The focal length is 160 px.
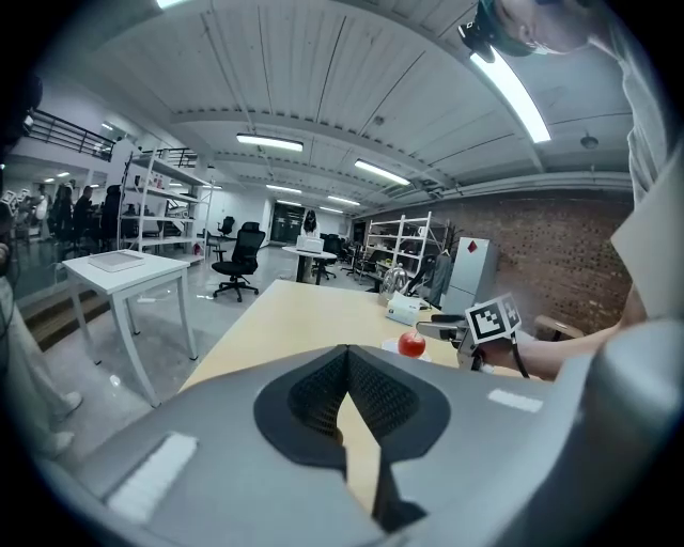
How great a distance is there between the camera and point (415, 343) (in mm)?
398

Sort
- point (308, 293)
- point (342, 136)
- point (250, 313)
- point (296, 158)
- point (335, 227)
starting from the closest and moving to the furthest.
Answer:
1. point (250, 313)
2. point (308, 293)
3. point (342, 136)
4. point (296, 158)
5. point (335, 227)

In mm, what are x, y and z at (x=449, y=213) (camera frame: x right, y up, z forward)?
(2398, 1274, 3200)

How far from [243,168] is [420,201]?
537.0 centimetres

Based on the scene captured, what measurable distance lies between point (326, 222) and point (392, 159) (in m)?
3.369

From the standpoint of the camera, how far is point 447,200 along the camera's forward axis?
3.264m

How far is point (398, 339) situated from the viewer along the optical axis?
0.523 m

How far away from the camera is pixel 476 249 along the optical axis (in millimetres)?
2067

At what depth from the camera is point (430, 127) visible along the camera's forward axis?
5.488 ft

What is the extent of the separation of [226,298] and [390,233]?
4478mm

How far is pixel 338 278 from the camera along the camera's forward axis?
433.4 centimetres

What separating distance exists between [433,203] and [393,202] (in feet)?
5.277

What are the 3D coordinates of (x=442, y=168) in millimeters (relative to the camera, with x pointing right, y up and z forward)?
(1968, 2009, 2618)

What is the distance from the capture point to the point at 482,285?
206.1 cm

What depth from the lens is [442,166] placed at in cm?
254.2

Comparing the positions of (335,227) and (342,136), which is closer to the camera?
(342,136)

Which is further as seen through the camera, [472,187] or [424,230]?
[424,230]

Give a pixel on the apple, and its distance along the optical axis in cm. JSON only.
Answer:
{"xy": [412, 343], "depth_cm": 40.1}
